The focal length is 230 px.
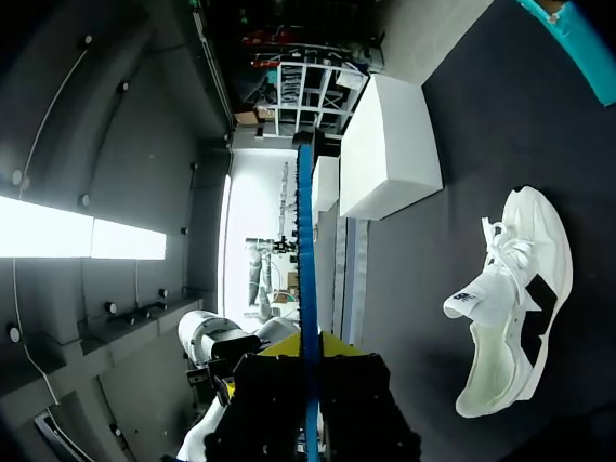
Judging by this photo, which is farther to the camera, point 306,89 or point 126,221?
point 306,89

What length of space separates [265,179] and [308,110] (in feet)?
5.47

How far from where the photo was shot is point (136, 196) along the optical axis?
2.68 metres

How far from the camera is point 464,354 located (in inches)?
11.50

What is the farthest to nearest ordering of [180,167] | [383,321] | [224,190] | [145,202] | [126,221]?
[224,190]
[180,167]
[145,202]
[126,221]
[383,321]

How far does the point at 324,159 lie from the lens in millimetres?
1531

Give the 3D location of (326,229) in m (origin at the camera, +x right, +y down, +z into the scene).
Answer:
(0.150, -0.009, 1.851)

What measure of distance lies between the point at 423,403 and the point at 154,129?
4228 mm

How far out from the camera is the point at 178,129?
3545 millimetres

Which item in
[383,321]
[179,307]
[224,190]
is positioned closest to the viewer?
[383,321]

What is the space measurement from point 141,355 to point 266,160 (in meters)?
4.43

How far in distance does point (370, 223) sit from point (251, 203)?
4063mm

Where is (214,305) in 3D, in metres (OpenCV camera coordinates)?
(-2.000, 1.561, 4.379)

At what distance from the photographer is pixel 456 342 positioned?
12.79 inches

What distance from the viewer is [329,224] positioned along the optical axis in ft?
5.72

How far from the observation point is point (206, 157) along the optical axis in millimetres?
4694

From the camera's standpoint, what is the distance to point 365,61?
2412 millimetres

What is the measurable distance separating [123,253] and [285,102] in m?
3.37

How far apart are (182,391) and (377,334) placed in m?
4.90

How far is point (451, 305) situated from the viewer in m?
0.17

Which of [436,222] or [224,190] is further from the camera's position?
[224,190]

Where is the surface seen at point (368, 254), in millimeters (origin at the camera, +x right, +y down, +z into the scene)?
(239, 92, 871)

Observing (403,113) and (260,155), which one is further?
(260,155)
